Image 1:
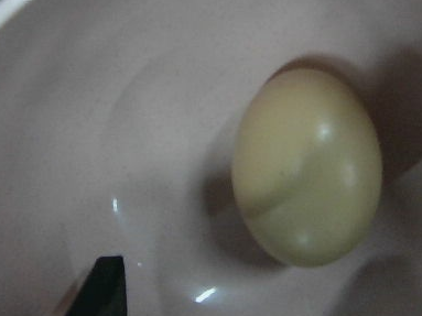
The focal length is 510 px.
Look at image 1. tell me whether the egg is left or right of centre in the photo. Right
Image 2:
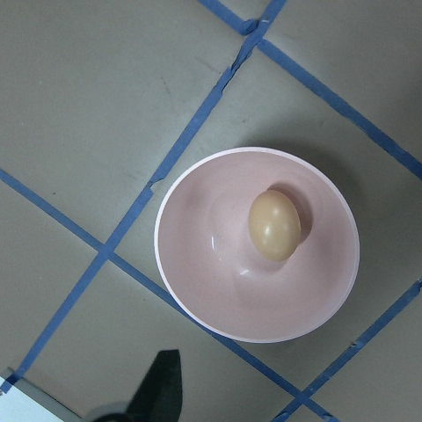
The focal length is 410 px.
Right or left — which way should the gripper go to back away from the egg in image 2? Right
